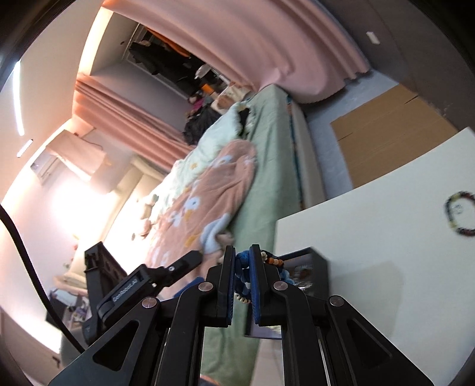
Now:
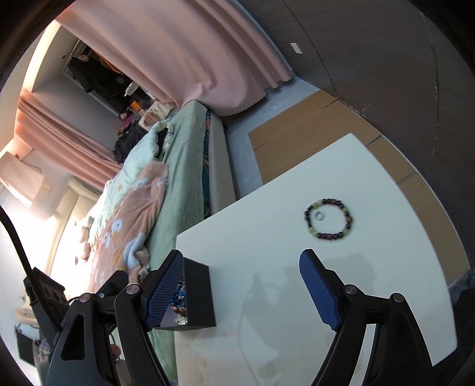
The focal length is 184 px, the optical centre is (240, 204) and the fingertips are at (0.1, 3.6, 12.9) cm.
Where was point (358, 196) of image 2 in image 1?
out of view
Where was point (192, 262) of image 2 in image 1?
[316, 254]
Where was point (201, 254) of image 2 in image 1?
[319, 244]
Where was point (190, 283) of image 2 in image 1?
[317, 281]
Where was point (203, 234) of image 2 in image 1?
[317, 221]
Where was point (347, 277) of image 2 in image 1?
out of view
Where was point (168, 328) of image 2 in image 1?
[260, 336]
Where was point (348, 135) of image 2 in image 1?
[464, 130]
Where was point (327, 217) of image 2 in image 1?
[466, 212]
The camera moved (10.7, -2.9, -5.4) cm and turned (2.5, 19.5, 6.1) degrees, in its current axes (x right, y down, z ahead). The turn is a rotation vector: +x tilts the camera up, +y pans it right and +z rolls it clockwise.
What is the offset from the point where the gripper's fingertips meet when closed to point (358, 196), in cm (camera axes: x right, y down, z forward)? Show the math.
In image 1: out of view, so can't triangulate
Estimated depth: about 20.3 cm
Right of the camera: about 15.3 cm
Down from the camera: about -1.0 cm
From the fingertips = (right, down, depth) - fingertips = (15.3, -1.0, 20.3) - (0.1, 3.6, 12.9) = (15.2, -4.6, 7.4) cm
If I closed now, would that point be between the fingertips? no
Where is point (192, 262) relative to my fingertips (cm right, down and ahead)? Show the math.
In image 1: (316, 254)
Lens distortion: too large to triangulate
Estimated depth: about 28.3 cm
Right of the camera: about -7.8 cm
Down from the camera: about 9.4 cm
From the fingertips = (right, down, depth) - fingertips = (-7.8, 9.4, 28.3) - (0.1, 3.6, 12.9) = (-7.9, 5.8, 15.4) cm
If I closed now, would that point be between the fingertips? no
